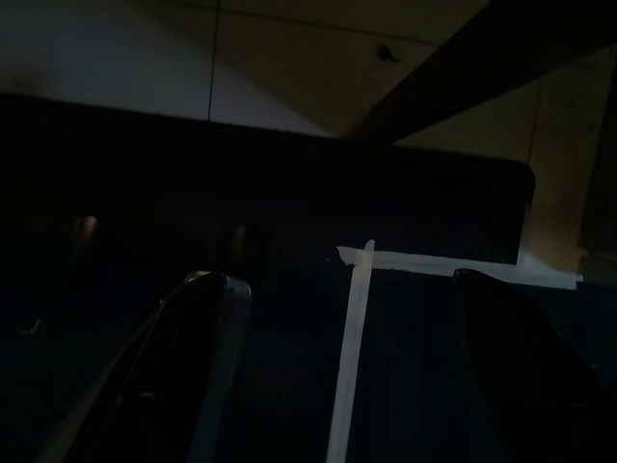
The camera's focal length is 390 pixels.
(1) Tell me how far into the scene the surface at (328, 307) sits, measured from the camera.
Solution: 70.7 cm
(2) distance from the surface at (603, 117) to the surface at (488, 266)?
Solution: 35.3 cm
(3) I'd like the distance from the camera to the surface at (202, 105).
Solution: 65.6 cm
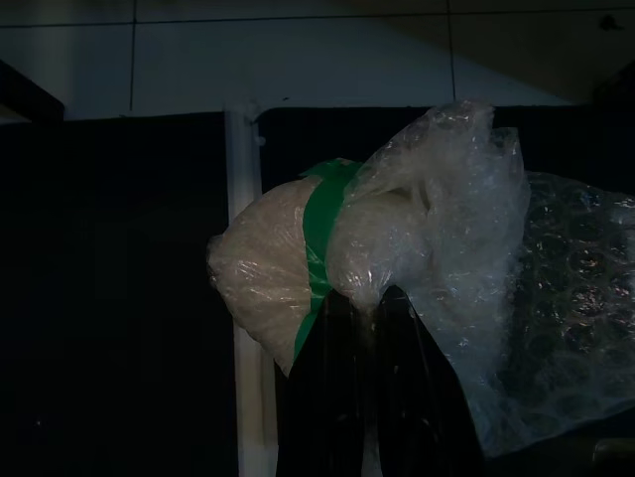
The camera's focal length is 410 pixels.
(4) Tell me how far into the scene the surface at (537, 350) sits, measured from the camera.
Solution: 12.5 cm
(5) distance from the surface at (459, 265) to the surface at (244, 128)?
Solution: 66.3 cm
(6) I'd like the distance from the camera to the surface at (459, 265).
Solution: 11.8 cm
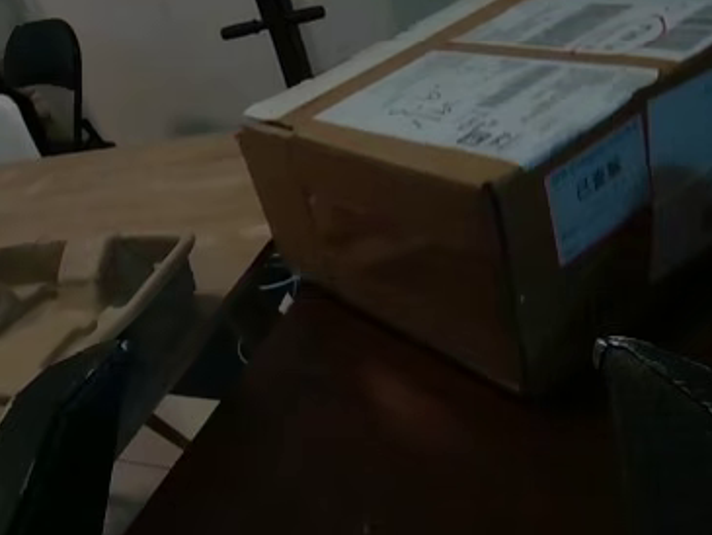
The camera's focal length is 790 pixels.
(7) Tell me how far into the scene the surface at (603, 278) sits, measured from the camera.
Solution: 34.5 cm
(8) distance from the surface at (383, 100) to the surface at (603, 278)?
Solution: 14.1 cm
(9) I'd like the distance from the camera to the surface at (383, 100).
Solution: 40.3 cm
